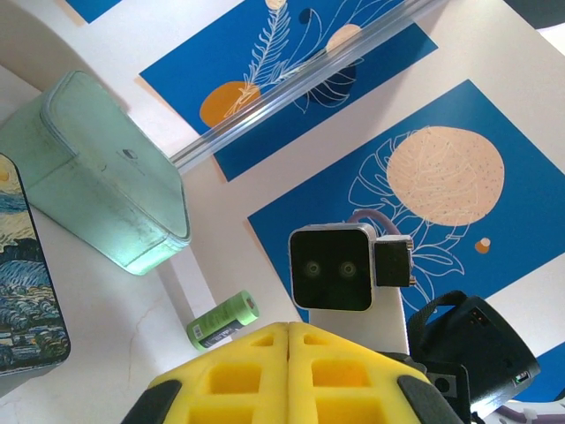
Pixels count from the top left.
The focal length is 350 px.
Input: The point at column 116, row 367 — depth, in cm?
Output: 37.3
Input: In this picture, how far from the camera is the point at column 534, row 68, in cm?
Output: 78.4
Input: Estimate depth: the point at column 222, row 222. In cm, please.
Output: 85.2
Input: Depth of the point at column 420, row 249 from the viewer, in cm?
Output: 72.6
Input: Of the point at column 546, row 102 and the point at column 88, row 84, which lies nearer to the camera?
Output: point at column 88, row 84
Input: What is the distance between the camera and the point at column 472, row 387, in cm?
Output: 20.1
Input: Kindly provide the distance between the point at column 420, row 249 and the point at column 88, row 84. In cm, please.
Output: 67.0
